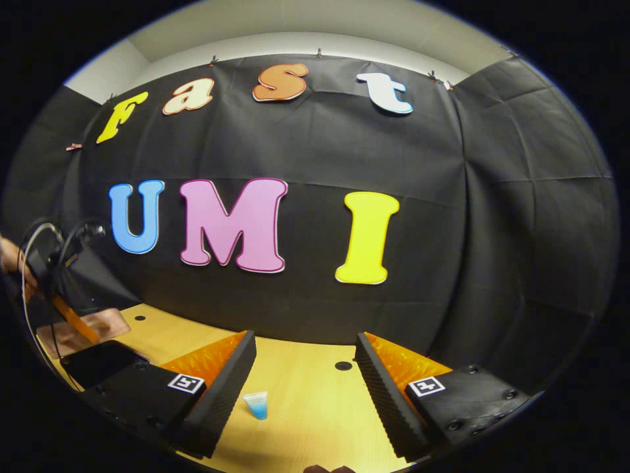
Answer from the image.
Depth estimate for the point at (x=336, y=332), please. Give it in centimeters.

66.8 cm

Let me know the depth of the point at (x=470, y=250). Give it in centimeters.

60.2 cm

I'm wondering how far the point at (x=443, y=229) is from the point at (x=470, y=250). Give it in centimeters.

14.0 cm

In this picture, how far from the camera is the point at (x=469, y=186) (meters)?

0.610 m

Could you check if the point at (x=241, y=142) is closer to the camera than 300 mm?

no

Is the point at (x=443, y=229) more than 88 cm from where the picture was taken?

no

